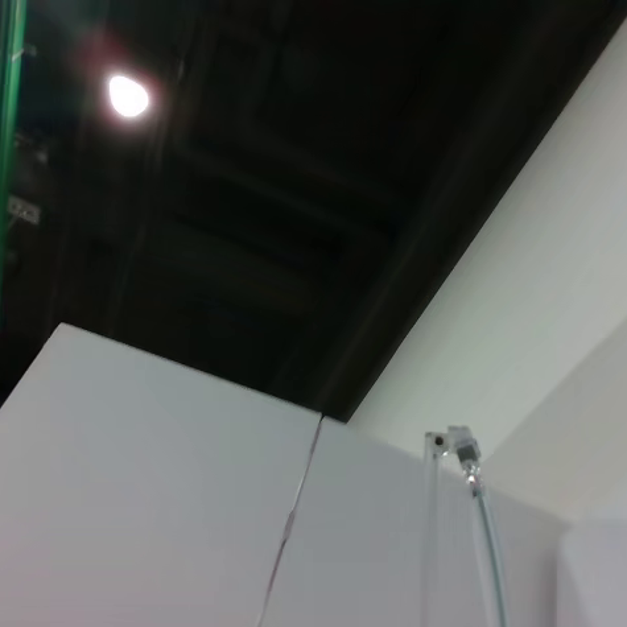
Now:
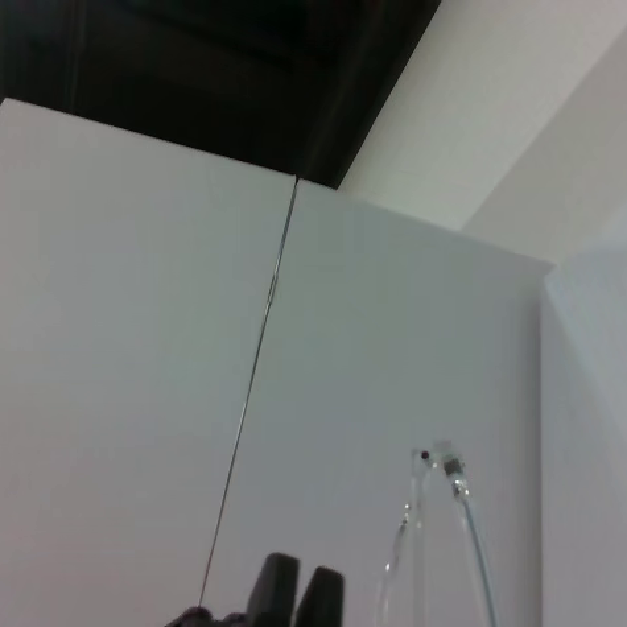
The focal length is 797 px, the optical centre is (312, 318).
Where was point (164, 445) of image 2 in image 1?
out of view
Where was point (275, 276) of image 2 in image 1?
[292, 512]
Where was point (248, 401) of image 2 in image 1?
out of view
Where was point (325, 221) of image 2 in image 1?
[345, 460]
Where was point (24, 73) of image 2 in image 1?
[79, 267]
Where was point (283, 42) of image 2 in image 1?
[322, 261]
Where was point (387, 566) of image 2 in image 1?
out of view
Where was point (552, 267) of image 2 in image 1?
[569, 525]
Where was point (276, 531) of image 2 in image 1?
out of view
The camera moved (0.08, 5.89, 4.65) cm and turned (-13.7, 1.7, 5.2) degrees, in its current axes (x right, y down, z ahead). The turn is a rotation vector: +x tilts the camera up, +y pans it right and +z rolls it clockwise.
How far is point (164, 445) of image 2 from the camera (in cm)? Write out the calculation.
In image 1: out of view, so can't triangulate
Depth ≈ 85.4 cm
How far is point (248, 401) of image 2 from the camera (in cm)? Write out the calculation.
In image 1: out of view, so can't triangulate
Depth ≈ 90.5 cm
